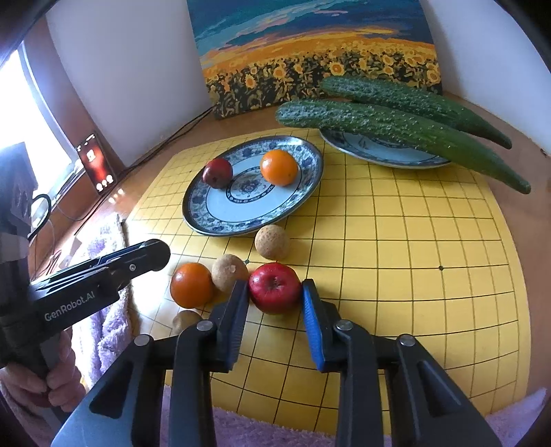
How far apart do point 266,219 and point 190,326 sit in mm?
110

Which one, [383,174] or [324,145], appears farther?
[324,145]

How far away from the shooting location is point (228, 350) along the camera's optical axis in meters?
0.069

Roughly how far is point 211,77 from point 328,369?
1.662ft

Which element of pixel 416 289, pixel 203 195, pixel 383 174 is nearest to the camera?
pixel 416 289

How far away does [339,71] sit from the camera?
0.298 m

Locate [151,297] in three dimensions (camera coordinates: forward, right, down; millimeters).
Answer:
(164, -115, 61)

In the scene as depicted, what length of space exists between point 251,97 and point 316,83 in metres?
0.134

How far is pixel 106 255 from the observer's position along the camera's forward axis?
139mm

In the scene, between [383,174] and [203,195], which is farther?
[203,195]

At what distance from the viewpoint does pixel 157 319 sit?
14.8cm

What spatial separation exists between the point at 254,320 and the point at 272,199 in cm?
10.5

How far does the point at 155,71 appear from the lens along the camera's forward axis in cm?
35.0

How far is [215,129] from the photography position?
0.381 metres

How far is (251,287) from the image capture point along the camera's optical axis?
4.43 inches

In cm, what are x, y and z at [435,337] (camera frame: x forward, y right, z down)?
(8.6, 9.4, 6.3)

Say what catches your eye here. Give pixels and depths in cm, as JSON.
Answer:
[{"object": "brown fruit", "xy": [229, 271], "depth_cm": 13.1}]

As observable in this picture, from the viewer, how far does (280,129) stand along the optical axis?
285mm
